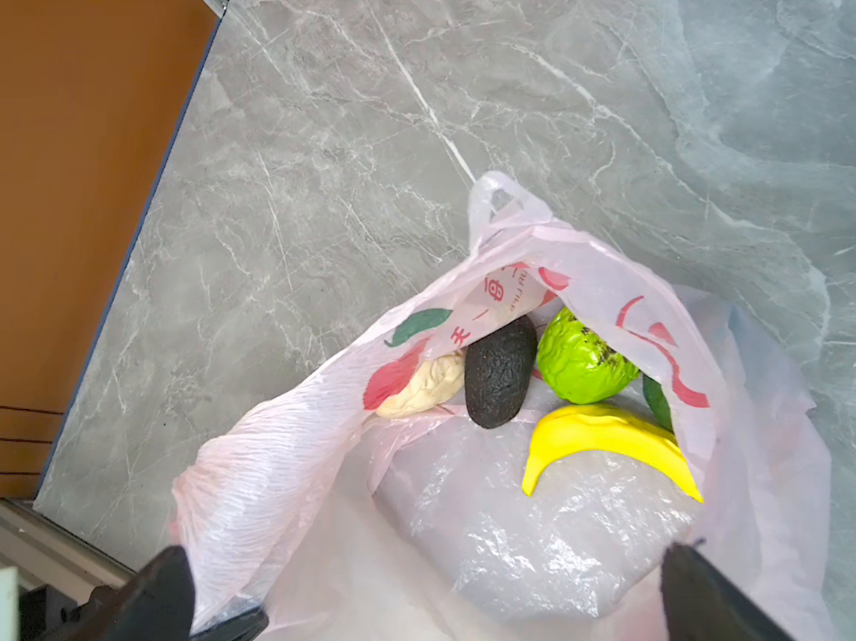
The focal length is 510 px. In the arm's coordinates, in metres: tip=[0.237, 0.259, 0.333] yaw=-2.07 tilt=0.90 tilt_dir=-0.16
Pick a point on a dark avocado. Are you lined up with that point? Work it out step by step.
Dark avocado: pixel (499, 383)
Where the gripper would land if lowered vertically: (595, 508)
Error right in the picture ≈ -0.056 m
Error up in the picture ≈ 0.084 m
Picture right, in the arm's axes = (cos(yaw), sin(yaw)) = (cos(-2.07), sin(-2.07)) = (-0.479, -0.878)
Picture up, in the arm's axes = (-sin(yaw), cos(yaw)) = (0.878, -0.479)
Move = error right × picture right + error up × picture up = -0.056 × (-0.479, -0.878) + 0.084 × (0.878, -0.479) = (0.101, 0.009) m
New position = tip + move = (0.237, 0.259) + (0.101, 0.009) = (0.338, 0.268) m
Distance to move = √(0.101² + 0.009²) = 0.101 m
Lined up (within 0.02 m)? 0.101 ≥ 0.02, so no
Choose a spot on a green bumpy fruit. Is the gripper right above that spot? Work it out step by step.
Green bumpy fruit: pixel (581, 360)
Where the gripper would land if lowered vertically: (595, 508)
Error right in the picture ≈ 0.008 m, after correcting for the viewing angle (in raw pixels, the point is left of the landing spot)
Error up in the picture ≈ 0.089 m
Picture right, in the arm's axes = (cos(yaw), sin(yaw)) = (cos(-2.07), sin(-2.07)) = (-0.479, -0.878)
Picture up, in the arm's axes = (-sin(yaw), cos(yaw)) = (0.878, -0.479)
Move = error right × picture right + error up × picture up = 0.008 × (-0.479, -0.878) + 0.089 × (0.878, -0.479) = (0.074, -0.050) m
New position = tip + move = (0.237, 0.259) + (0.074, -0.050) = (0.311, 0.209) m
Distance to move = √(0.074² + (-0.050)²) = 0.089 m
Lined up (within 0.02 m)? 0.089 ≥ 0.02, so no
